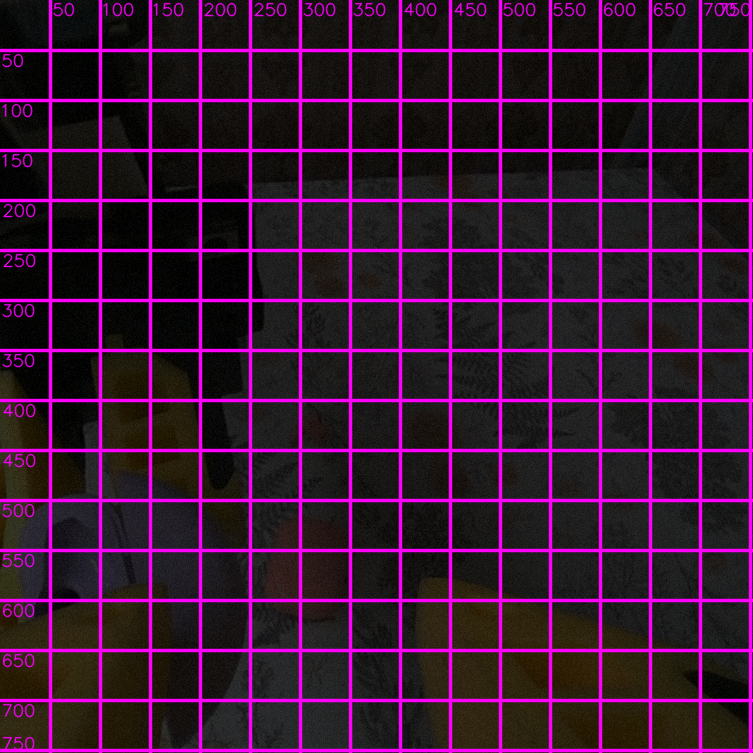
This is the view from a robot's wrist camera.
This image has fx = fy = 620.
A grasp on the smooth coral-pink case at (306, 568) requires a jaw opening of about 4.7 cm.
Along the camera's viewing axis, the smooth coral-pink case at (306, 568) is 35.4 cm out.
